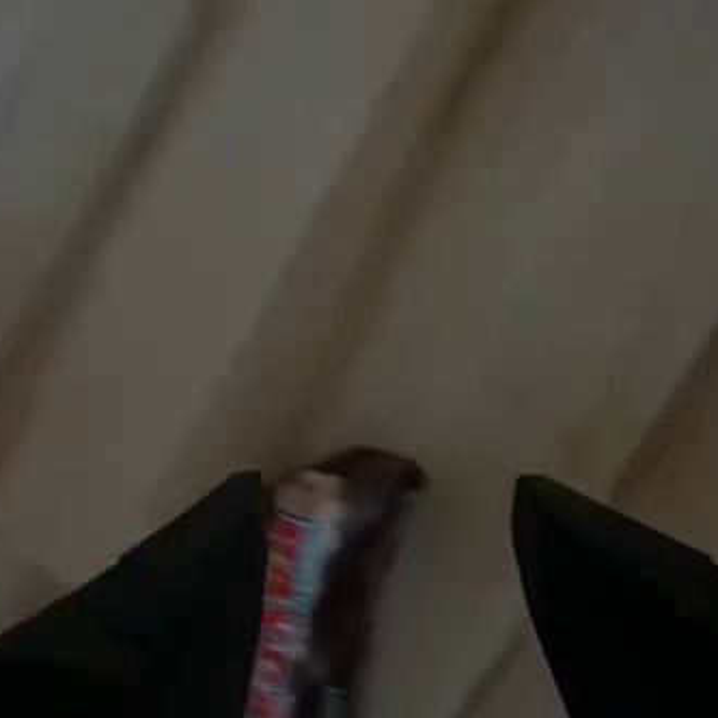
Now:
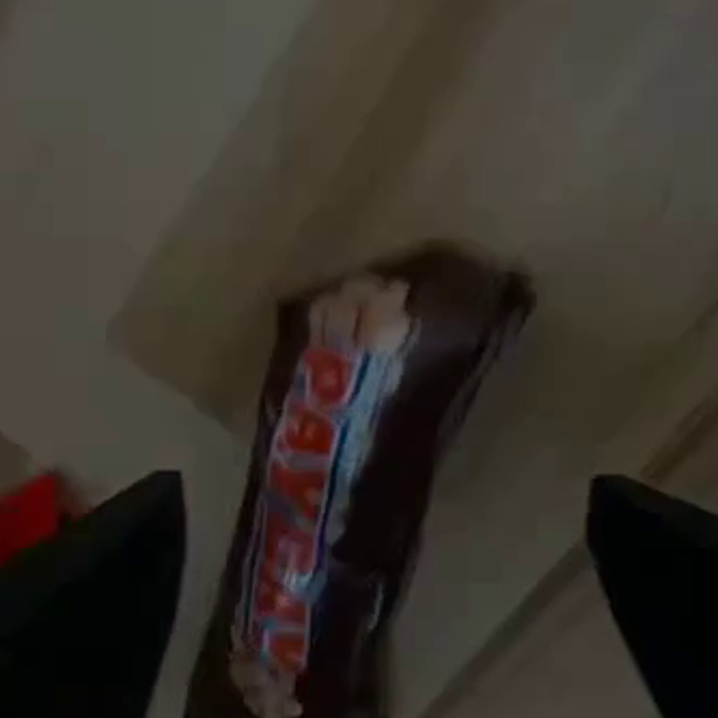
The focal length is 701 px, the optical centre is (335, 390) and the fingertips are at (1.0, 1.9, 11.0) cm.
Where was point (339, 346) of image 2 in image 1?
[295, 518]
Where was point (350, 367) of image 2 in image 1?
[303, 534]
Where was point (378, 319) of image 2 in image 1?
[321, 498]
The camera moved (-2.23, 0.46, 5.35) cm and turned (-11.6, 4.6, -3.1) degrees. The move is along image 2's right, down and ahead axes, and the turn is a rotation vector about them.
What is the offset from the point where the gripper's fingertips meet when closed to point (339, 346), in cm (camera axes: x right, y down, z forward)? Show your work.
Same point in image 1: (295, 518)
Lens distortion: small
With the camera's turn undone = (295, 518) rotated by (11.6, -4.6, 3.1) degrees = (236, 371)
Disparity in x = 236 - 339 = -103 px
Pixels from centre = 236 - 335 = -99 px
Depth = (focal length · move right - pixels from centre · move ahead) / disparity = (701 · (-2.23) - (-99) · 5.35) / (-103) = (-1563.23 - (-529.65)) / (-103) = -1033.58 / (-103) = 10.0 cm
Right of the camera = (x - centre x) · depth / focal length = (339 - 335) · 10.0 / 701 = 0.1 cm
Down from the camera = (y - centre y) · depth / focal length = (346 - 390) · 10.0 / 701 = -0.6 cm
From the fingertips = (right, down, depth) - fingertips = (0.1, -0.6, 10.0) - (1.0, 1.9, 11.0) = (-0.9, -2.5, -1.0) cm
Between the fingers? no
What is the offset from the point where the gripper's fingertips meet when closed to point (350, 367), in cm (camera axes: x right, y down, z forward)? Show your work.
Same point in image 1: (303, 534)
Lens distortion: small
With the camera's turn undone = (303, 534) rotated by (11.6, -4.6, 3.1) degrees = (243, 387)
Disparity in x = 243 - 350 = -107 px
Pixels from centre = 243 - 335 = -92 px
Depth = (focal length · move right - pixels from centre · move ahead) / disparity = (701 · (-2.23) - (-92) · 5.35) / (-107) = (-1563.23 - (-492.2)) / (-107) = -1071.03 / (-107) = 10.0 cm
Right of the camera = (x - centre x) · depth / focal length = (350 - 335) · 10.0 / 701 = 0.2 cm
Down from the camera = (y - centre y) · depth / focal length = (367 - 390) · 10.0 / 701 = -0.3 cm
From the fingertips = (right, down, depth) - fingertips = (0.2, -0.3, 10.0) - (1.0, 1.9, 11.0) = (-0.8, -2.2, -1.0) cm
Between the fingers? no
